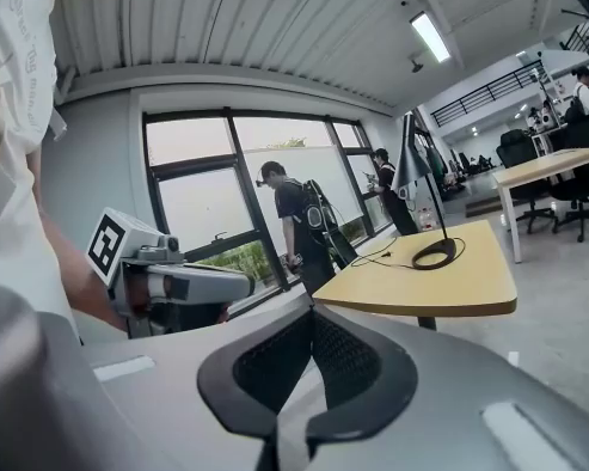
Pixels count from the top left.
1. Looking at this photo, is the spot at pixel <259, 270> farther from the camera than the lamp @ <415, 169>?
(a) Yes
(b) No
a
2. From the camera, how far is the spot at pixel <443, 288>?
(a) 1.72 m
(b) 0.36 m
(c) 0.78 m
b
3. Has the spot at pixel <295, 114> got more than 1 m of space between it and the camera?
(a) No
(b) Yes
b
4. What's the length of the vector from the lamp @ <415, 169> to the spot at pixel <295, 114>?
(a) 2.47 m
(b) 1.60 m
a
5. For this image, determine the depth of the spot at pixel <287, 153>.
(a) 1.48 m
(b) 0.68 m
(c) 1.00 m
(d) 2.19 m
d
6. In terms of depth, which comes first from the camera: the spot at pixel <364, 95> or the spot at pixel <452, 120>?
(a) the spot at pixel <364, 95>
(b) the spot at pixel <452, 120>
a
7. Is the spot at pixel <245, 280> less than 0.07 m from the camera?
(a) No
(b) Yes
a
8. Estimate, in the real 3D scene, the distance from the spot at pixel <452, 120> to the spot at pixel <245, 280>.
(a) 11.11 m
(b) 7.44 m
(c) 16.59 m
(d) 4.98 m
b
